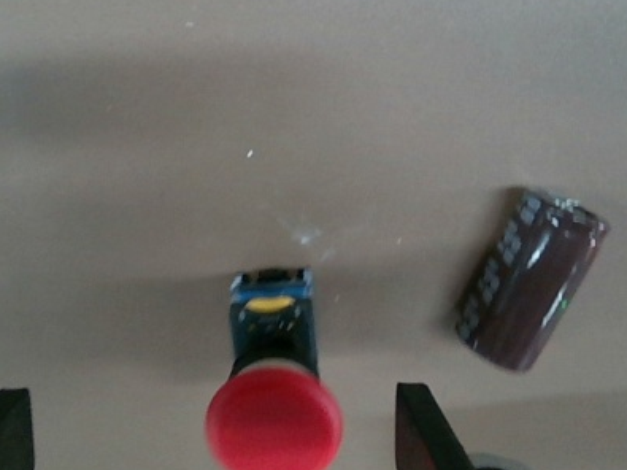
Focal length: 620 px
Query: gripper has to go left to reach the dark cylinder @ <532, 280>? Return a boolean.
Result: False
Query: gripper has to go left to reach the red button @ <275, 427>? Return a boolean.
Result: False
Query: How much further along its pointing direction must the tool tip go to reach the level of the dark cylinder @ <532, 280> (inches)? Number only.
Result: 1.9
